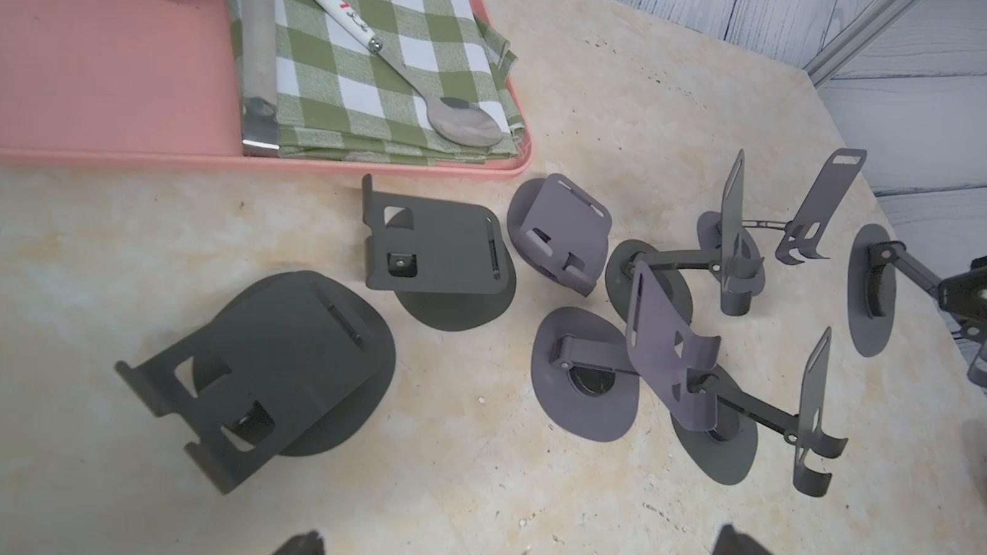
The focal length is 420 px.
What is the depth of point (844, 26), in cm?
64.1
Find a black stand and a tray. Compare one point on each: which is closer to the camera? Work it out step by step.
Black stand: pixel (438, 256), depth: about 23.3 cm
Tray: pixel (57, 65), depth: about 19.8 cm
Depths: 19.8 < 23.3
Closer to the camera: tray
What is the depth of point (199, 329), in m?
0.17
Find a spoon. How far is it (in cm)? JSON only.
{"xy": [458, 120], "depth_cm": 27.8}
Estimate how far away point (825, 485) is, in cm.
24.6
